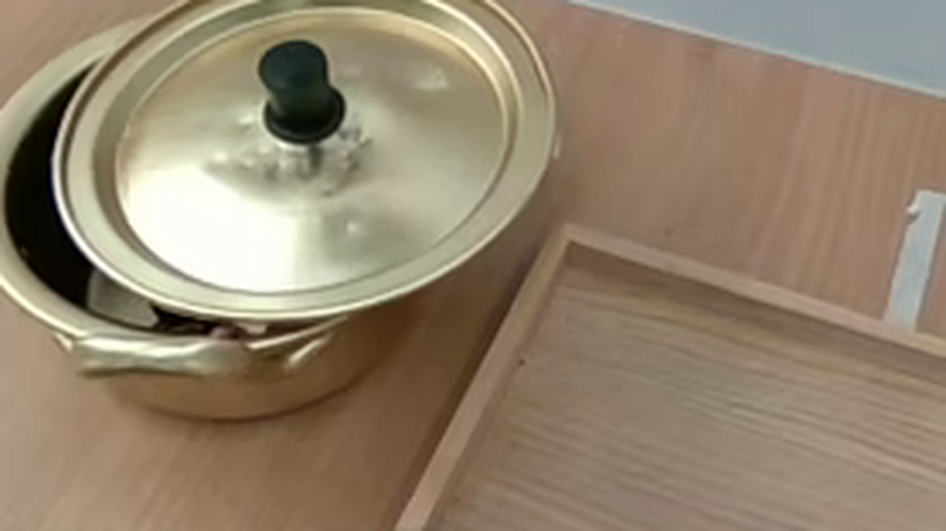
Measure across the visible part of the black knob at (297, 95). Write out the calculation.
Actual size ≈ 3.5 cm
Opposite edges: (276, 44), (317, 141)
Apparent size = √((317 − 276)² + (141 − 44)²) = 105 px
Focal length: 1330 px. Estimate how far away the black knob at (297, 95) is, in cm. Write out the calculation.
Distance = focal length × actual size ÷ apparent size = 1330 × 3.5 ÷ 105 = 44.3 cm
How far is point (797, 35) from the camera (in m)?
0.58
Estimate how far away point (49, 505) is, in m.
0.44
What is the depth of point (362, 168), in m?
0.45
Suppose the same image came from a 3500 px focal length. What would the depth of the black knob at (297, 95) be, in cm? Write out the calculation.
Distance = focal length × actual size ÷ apparent size = 3500 × 3.5 ÷ 105 = 116.7 cm
